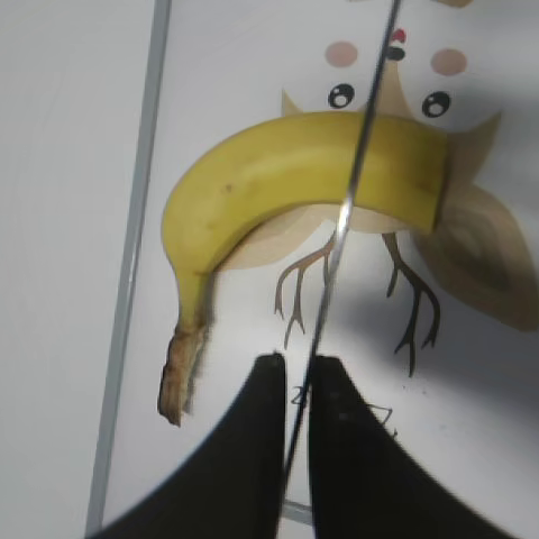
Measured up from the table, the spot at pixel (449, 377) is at 0.0 cm.
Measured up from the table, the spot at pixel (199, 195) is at 3.1 cm.
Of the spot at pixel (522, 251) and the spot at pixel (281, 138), the spot at pixel (281, 138) is higher.
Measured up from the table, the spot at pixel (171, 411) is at 1.8 cm.
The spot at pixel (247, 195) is 3.0 cm above the table.
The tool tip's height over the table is 11.5 cm.
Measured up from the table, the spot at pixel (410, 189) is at 2.9 cm.
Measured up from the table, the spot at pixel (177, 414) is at 1.7 cm.
